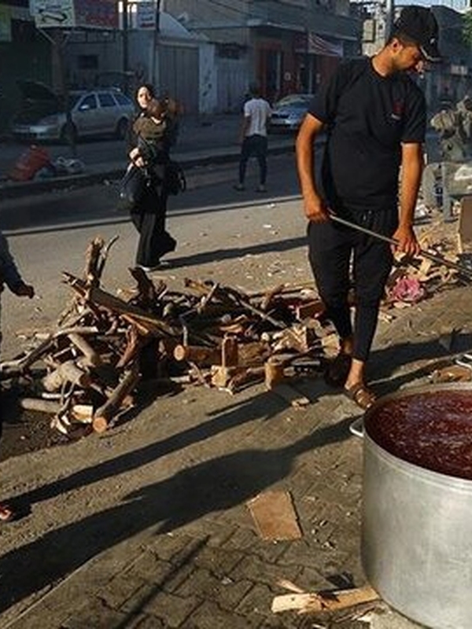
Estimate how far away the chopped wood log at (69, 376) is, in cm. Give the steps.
Edge pixels: (41, 379), (89, 374)
Physical size ~ 30.9 cm
Size in pixels = sqrt((89 - 41)**2 + (379 - 374)**2) = 48 px
Focal length ~ 870 px
Depth = focal length * physical size / size in pixels = 870 * 30.9 / 48 = 560.1 cm
